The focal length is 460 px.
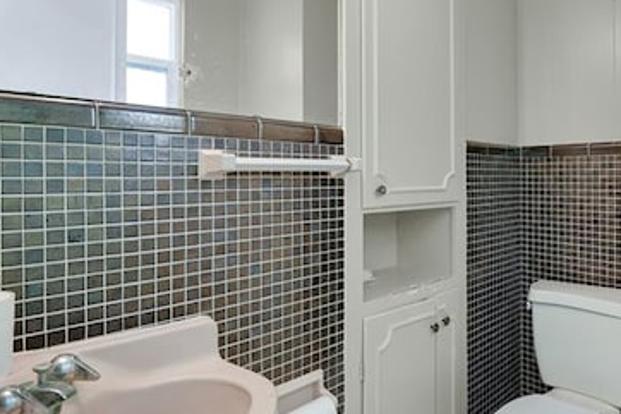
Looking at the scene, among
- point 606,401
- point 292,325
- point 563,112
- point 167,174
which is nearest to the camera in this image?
point 167,174

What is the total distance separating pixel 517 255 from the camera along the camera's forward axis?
6.51 ft

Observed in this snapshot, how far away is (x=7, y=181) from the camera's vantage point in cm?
92

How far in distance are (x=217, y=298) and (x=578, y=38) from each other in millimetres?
1775

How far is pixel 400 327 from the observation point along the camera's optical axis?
147 centimetres

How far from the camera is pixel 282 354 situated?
1.25 metres

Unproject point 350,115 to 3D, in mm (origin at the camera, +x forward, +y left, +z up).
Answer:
(1320, -125, 268)

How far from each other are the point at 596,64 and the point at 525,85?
318mm

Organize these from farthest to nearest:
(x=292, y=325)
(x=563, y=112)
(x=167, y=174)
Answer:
(x=563, y=112) → (x=292, y=325) → (x=167, y=174)

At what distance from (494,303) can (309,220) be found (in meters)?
1.04

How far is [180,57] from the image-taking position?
1099mm

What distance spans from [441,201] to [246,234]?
74 cm

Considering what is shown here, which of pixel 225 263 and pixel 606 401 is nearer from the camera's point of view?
pixel 225 263

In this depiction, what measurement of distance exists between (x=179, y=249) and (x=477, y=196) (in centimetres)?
118

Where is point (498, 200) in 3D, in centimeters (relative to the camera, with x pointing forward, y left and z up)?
(187, -83, 3)

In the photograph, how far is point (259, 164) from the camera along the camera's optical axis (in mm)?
1085

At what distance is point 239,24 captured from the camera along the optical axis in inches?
46.5

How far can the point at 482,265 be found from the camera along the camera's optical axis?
1792 mm

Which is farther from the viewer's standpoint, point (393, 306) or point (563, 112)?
point (563, 112)

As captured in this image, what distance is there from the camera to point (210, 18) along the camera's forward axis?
1.15 metres

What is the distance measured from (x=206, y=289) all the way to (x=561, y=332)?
1.31 m

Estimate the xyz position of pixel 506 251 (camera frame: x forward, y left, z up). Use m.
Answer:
(1.92, -0.88, -0.20)
